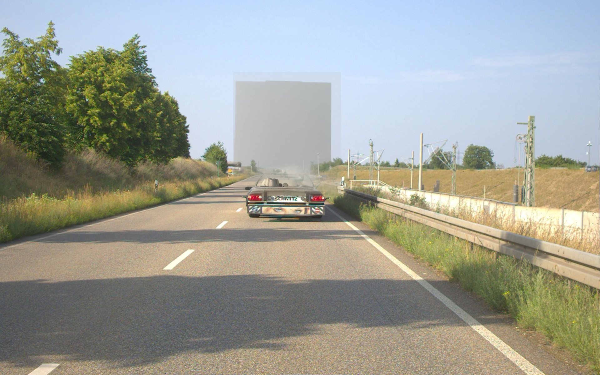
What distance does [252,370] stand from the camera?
26.8 ft

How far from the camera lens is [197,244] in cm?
2191

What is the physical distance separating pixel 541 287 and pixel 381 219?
16.9 metres

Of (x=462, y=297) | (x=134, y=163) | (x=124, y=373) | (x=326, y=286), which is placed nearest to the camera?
(x=124, y=373)

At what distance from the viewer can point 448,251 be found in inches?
684

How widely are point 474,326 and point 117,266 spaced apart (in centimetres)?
763

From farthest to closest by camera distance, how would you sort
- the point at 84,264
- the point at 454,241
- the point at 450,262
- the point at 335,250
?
1. the point at 335,250
2. the point at 454,241
3. the point at 84,264
4. the point at 450,262

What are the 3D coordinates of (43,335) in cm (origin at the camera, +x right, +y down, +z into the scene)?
(-234, 138, 984)

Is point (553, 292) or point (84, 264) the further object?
point (84, 264)

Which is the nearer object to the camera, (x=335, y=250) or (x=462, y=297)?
(x=462, y=297)

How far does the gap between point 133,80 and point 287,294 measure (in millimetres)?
49745

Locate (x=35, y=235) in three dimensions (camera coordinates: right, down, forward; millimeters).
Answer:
(-5963, 1165, 24312)

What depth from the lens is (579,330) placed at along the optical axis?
336 inches

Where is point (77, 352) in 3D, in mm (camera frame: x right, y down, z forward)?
(-1822, 1386, 8837)

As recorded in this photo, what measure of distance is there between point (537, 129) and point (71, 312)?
6247 centimetres

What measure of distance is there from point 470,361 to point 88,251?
485 inches

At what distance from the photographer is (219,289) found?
1371cm

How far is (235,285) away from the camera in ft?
46.6

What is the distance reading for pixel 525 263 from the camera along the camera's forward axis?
13546 millimetres

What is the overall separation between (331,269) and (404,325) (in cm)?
599

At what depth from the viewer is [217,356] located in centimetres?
885

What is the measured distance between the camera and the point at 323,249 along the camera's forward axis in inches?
831

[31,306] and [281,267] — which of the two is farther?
[281,267]
